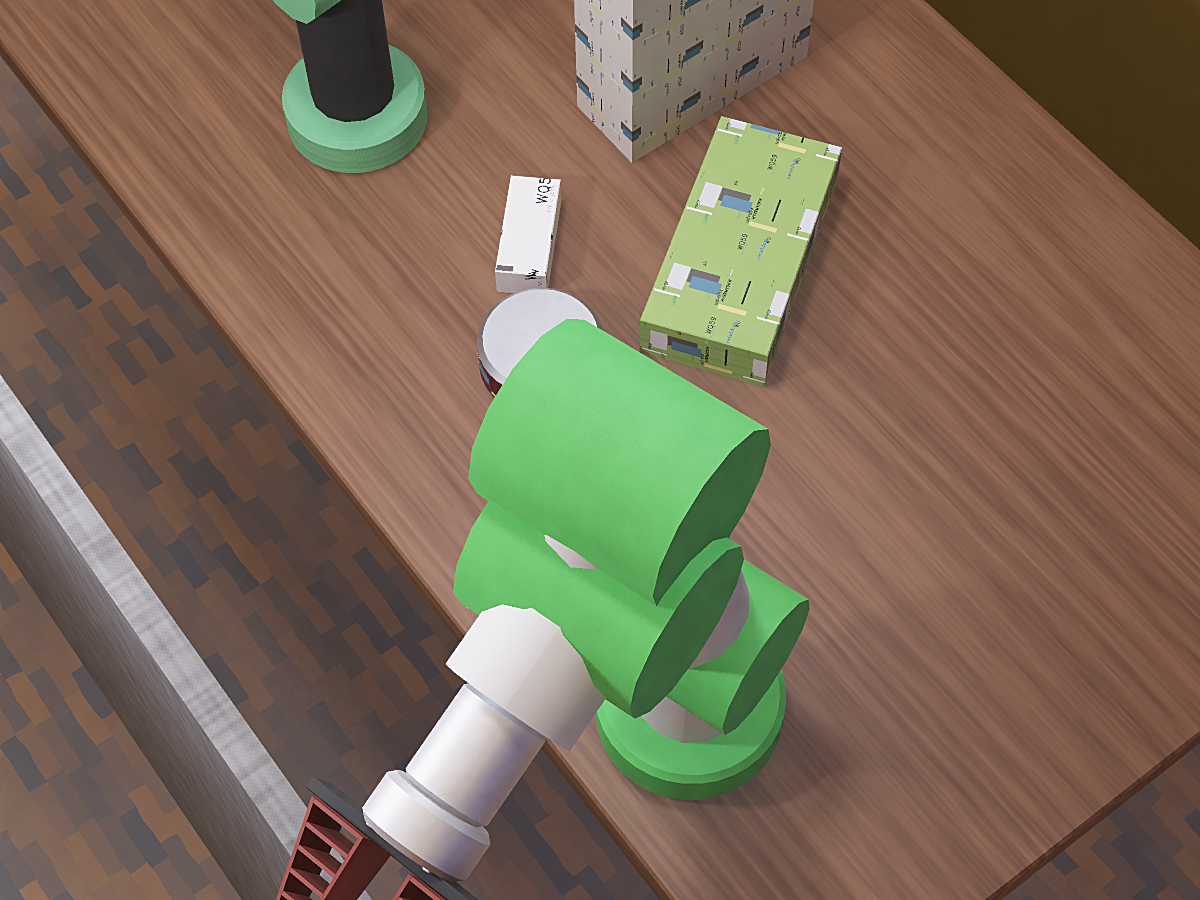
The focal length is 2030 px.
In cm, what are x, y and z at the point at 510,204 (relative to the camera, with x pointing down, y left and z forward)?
(-17.1, 6.2, 141.7)

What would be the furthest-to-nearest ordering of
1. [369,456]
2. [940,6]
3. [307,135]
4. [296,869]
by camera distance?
[940,6], [307,135], [369,456], [296,869]

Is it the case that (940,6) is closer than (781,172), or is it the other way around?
(781,172)

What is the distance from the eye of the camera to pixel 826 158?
1416mm

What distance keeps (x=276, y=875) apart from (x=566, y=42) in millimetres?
663

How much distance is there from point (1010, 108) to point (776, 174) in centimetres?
20.4

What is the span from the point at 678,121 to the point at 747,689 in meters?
0.511

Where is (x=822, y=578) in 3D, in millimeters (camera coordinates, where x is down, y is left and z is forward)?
(82, -142, 1298)

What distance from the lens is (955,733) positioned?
124.5 cm

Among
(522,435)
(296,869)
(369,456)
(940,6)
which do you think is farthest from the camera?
(940,6)

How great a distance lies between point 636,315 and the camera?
1401 millimetres

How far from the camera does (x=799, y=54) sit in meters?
1.504

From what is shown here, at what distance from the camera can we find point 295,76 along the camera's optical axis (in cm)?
146.5

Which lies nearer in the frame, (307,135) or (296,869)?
(296,869)

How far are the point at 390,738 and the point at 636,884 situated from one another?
0.906 feet

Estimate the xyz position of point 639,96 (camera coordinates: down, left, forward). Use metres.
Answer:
(-0.245, -0.027, 1.408)

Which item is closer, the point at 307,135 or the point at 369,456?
the point at 369,456

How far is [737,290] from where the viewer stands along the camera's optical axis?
1361mm

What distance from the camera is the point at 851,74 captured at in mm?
1506

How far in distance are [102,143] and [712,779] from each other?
66.1 cm

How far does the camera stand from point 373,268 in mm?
1422

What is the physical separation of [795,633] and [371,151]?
0.511m

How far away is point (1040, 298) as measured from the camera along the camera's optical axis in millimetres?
1404
